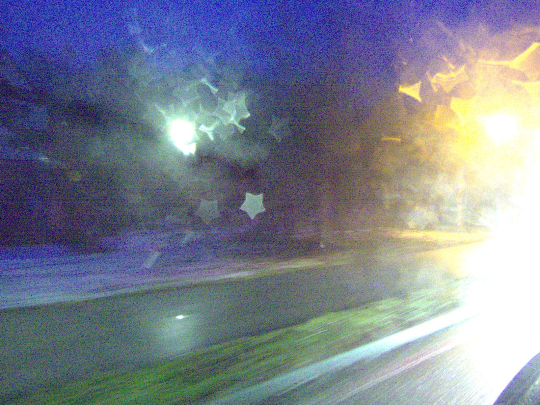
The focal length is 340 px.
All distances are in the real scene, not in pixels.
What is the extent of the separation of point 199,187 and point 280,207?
454 cm

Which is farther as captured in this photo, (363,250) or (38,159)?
(38,159)

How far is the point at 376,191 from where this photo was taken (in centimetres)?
2212

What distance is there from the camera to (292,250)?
10.4 metres

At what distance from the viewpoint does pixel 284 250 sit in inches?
409

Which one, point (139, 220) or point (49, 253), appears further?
point (139, 220)

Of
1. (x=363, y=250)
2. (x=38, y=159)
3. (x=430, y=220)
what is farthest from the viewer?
(x=430, y=220)

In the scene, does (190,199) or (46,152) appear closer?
(190,199)

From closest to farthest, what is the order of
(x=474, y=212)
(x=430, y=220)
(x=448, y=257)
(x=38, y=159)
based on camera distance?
(x=448, y=257), (x=38, y=159), (x=430, y=220), (x=474, y=212)

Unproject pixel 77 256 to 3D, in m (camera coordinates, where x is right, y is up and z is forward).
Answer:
(-6.22, -1.67, 10.77)

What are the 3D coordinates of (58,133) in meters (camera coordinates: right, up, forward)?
(-11.94, 3.74, 18.70)

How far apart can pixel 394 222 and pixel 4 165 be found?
66.7 feet

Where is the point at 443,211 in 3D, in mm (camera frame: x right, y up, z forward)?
(12092, -569, 23480)

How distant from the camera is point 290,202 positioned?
18602 millimetres

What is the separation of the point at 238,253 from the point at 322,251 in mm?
2540

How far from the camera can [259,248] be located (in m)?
11.1

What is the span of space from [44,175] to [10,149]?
13.6 ft

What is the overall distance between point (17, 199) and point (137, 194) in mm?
5793

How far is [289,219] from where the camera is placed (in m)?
17.1

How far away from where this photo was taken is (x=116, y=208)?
661 inches

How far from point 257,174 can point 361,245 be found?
979 centimetres

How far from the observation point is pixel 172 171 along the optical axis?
19515 millimetres

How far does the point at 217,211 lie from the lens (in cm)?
1684
